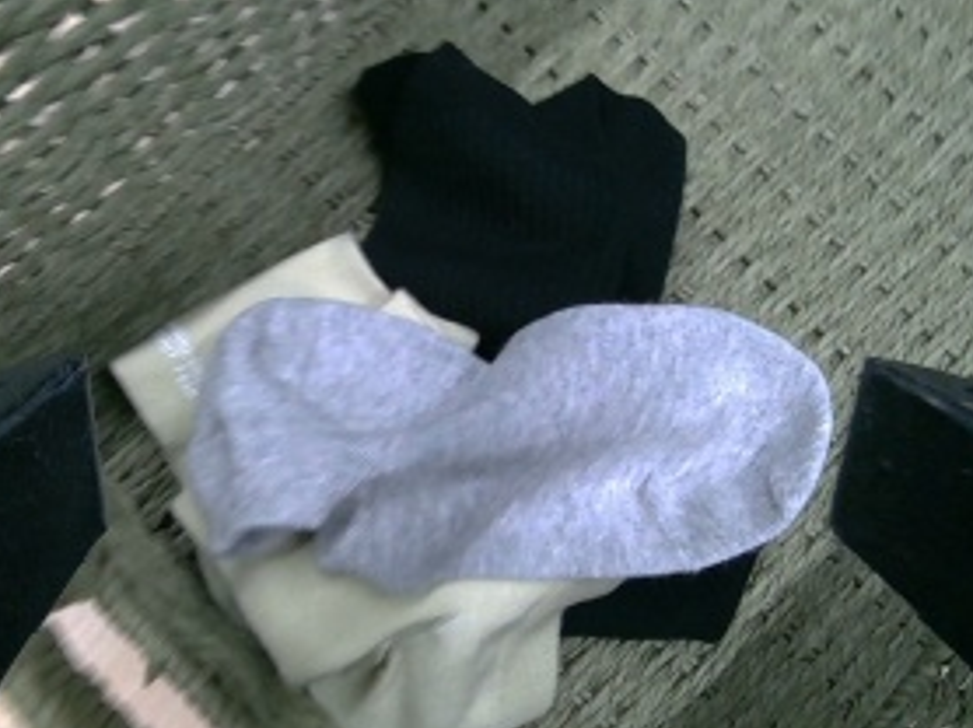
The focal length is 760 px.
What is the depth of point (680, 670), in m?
0.21
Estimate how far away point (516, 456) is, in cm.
16.6
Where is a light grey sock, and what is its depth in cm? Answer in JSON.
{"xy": [610, 456], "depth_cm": 17.9}
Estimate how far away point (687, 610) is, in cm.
19.6
